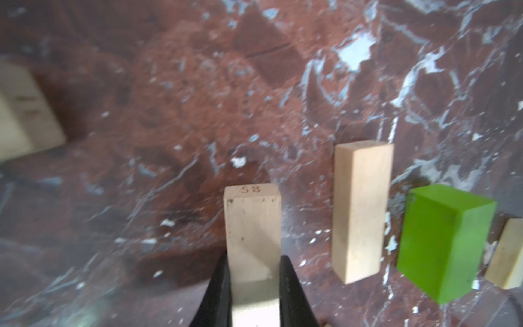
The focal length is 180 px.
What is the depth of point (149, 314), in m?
0.094
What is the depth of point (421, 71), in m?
0.106
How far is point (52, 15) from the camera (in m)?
0.060
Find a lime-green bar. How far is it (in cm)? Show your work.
Location: (449, 216)
Edge pixels: (425, 291), (456, 189)
Span in pixels = √((456 − 425)² + (291 − 189)²) = 107 px
Actual span ≈ 6.5 cm
Distance from the camera = focal length × actual span ÷ span in pixels = 180 × 6.5 ÷ 107 = 10.9 cm
